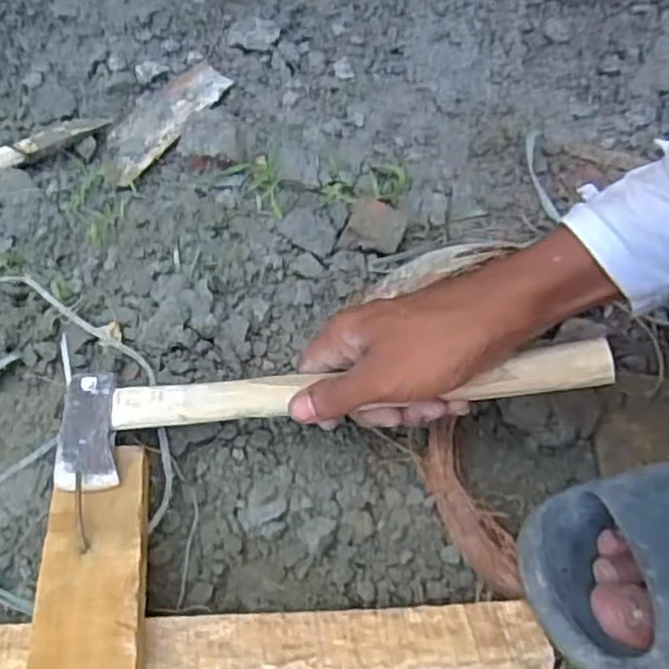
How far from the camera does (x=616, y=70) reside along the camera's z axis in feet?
2.45

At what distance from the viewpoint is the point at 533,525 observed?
1.478 ft

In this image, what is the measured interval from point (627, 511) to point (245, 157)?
0.42 meters

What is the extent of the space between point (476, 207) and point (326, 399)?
31.4cm

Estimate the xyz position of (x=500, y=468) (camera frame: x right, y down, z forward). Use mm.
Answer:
(106, 87, 527)

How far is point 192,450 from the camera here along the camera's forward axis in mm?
501

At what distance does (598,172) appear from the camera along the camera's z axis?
68.6 cm

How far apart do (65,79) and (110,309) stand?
1.126 ft

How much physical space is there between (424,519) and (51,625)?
24.0 centimetres

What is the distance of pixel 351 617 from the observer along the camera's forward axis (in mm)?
416

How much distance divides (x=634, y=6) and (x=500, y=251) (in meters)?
0.43

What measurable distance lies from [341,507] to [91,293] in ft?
0.87

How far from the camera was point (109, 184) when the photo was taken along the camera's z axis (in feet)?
2.11

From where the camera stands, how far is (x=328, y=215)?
2.097 feet

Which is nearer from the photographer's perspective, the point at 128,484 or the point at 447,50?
the point at 128,484

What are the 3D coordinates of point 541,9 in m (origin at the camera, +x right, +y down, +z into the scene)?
(0.214, -0.353, 0.777)

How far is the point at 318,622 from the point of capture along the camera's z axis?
1.352 ft

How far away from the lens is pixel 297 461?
50.0cm

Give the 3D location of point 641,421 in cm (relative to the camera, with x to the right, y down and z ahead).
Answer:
(20.7, 5.5, 55.7)
